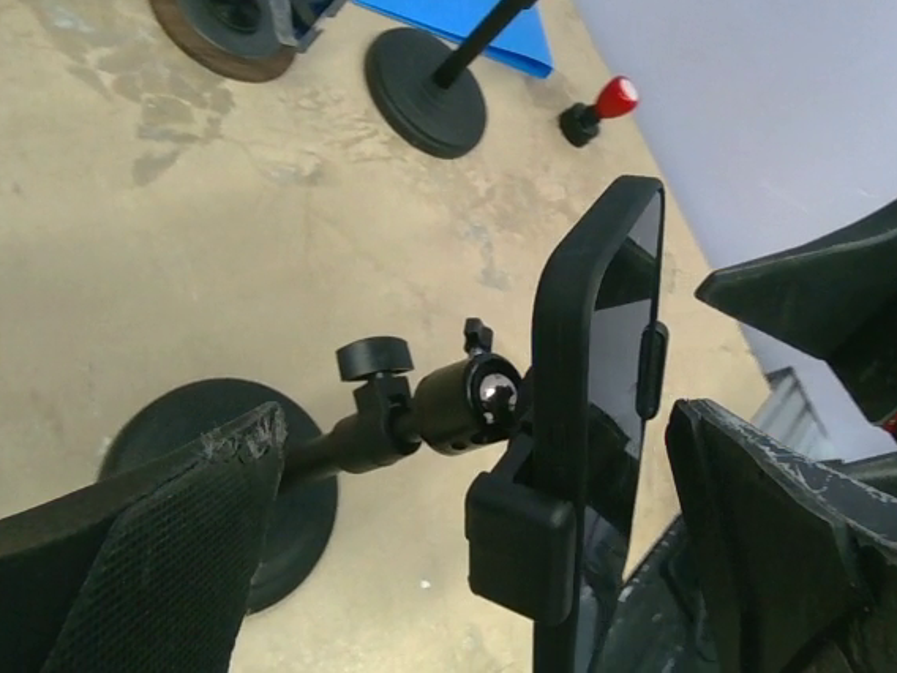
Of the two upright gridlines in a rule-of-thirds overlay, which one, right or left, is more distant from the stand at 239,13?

Right.

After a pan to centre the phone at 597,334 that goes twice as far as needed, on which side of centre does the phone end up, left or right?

Left.

